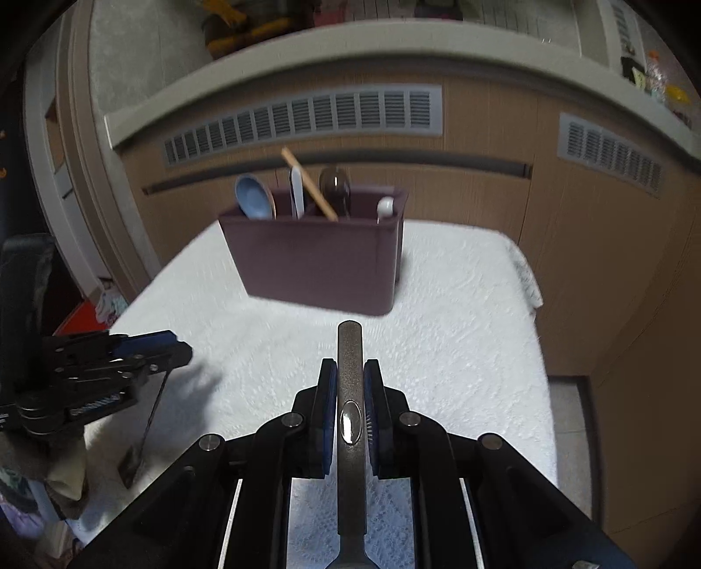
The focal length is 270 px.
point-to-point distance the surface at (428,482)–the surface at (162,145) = 71.0 centimeters
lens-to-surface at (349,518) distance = 7.3 centimeters
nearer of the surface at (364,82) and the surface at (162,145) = The surface at (364,82)
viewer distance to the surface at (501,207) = 37.7 centimeters
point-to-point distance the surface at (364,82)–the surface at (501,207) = 29.4 centimeters
